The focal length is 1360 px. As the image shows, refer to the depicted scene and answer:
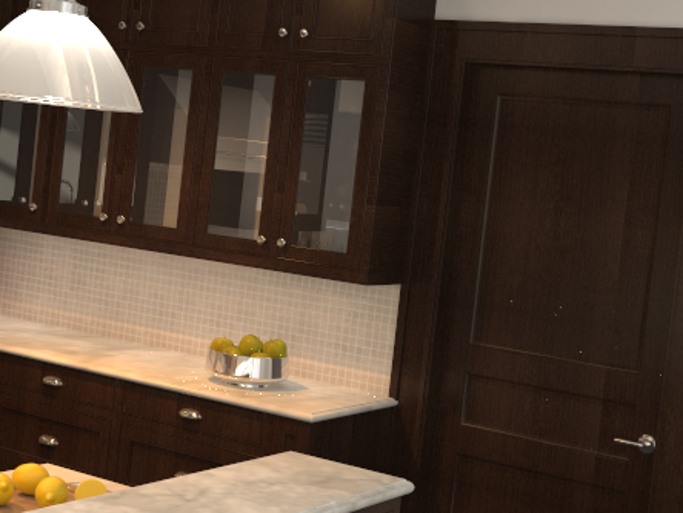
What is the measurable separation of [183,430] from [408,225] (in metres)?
1.13

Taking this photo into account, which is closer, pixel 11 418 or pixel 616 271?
pixel 616 271

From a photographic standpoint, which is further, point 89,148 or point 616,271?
point 89,148

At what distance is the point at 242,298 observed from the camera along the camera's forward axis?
18.1 ft

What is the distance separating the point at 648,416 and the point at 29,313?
2809mm

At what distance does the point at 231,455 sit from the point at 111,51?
278 cm

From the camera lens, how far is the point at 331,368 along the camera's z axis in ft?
17.4

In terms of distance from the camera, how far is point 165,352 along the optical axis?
18.5 feet

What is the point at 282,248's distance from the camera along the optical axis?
5065 millimetres

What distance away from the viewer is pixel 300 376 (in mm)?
5375

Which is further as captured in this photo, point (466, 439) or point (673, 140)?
point (466, 439)

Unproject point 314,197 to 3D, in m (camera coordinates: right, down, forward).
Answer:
(-0.10, -0.22, 5.00)

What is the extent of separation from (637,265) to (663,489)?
0.76 m

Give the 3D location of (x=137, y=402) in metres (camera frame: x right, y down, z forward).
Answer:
(-0.76, 0.54, 5.02)

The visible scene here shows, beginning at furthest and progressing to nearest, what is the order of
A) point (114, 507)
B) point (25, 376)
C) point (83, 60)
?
1. point (25, 376)
2. point (114, 507)
3. point (83, 60)

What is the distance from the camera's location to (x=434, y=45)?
5.06m

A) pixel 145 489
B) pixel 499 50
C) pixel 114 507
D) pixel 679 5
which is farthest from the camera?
pixel 499 50

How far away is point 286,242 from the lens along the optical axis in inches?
199

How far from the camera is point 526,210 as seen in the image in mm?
5007

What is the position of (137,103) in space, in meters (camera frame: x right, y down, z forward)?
(-0.34, -0.26, 2.25)

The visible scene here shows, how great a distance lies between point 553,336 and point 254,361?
108 centimetres

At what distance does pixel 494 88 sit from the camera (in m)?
5.05

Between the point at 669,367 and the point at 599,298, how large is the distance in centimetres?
37
